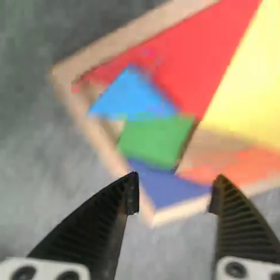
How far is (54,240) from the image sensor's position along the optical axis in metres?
0.087

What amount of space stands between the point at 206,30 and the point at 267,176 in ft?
0.316

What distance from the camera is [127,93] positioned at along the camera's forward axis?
0.466 ft

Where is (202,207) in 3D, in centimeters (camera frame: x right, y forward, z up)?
(4.3, 17.9, -4.7)

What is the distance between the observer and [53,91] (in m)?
0.160

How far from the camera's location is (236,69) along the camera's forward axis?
13.0 centimetres

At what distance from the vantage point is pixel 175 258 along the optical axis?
0.217m

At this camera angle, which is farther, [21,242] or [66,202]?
[21,242]

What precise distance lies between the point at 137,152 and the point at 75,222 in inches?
2.86

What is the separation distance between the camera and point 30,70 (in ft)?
0.515

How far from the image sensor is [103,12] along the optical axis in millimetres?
139

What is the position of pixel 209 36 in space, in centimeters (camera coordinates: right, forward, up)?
(3.3, 12.4, 5.0)

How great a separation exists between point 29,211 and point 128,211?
0.124 meters

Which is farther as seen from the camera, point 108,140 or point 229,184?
point 108,140

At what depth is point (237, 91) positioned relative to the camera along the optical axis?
136mm

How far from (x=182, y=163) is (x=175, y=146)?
0.014m

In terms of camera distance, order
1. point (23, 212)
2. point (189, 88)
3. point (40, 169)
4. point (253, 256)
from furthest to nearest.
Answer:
point (23, 212) → point (40, 169) → point (189, 88) → point (253, 256)

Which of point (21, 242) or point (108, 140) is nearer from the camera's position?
point (108, 140)

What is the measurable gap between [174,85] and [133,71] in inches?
0.89

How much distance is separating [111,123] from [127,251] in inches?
4.64

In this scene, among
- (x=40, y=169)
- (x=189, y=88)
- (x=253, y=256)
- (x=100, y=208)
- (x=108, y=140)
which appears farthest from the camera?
(x=40, y=169)

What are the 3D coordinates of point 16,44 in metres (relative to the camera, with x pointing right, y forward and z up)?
(-0.068, 0.151, 0.052)

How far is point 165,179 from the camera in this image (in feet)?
0.557
